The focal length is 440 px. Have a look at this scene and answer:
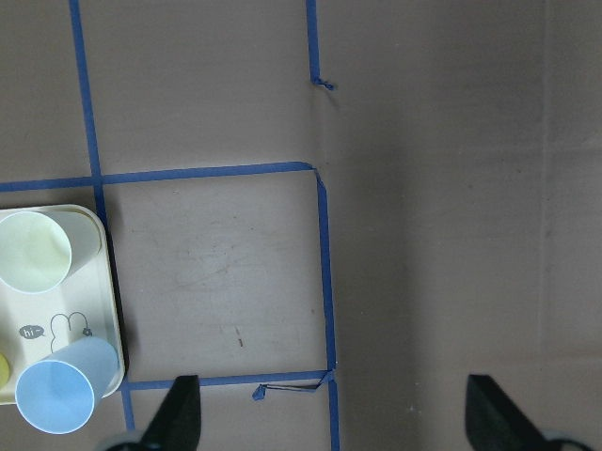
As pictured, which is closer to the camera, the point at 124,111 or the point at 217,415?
the point at 124,111

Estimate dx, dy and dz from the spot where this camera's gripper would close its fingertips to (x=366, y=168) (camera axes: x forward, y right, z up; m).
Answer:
(0.306, 0.055, 0.120)

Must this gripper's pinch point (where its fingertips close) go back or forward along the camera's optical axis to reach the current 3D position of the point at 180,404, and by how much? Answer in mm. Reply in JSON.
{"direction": "back", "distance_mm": 37}

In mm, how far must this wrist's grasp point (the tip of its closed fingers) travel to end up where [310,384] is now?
365

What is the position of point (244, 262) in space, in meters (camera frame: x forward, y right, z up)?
(0.482, -0.065, -0.039)

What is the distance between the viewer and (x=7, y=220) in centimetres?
41.4

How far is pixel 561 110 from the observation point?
457mm

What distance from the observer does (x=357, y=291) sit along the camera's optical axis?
48.7cm

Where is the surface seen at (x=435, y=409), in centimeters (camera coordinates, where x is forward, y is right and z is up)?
(50.8, 15.3, -21.2)

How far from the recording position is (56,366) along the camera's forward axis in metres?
0.47

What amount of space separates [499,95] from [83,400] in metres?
0.54

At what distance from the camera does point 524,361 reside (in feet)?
1.64

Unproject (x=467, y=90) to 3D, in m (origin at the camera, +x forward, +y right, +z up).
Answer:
(0.454, 0.170, 0.142)

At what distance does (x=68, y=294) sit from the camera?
48.8 cm

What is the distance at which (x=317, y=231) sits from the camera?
1.564 ft

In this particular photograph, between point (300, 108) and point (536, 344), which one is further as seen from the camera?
point (536, 344)

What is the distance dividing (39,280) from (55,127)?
0.16 metres

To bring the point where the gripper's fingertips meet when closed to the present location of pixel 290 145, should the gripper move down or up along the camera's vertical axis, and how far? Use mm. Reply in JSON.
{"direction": "up", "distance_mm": 145}

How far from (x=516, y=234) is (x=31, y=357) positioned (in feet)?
1.85

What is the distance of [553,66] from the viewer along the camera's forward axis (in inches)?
17.74

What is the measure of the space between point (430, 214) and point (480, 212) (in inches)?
2.13

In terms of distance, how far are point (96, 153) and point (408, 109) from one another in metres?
0.33

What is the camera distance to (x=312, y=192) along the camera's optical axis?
1.543ft

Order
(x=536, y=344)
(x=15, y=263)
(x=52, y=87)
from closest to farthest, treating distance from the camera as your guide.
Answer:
(x=15, y=263), (x=52, y=87), (x=536, y=344)

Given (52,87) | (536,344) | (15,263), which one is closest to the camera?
(15,263)

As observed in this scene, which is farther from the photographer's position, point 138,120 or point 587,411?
point 587,411

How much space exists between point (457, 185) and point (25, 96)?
466 mm
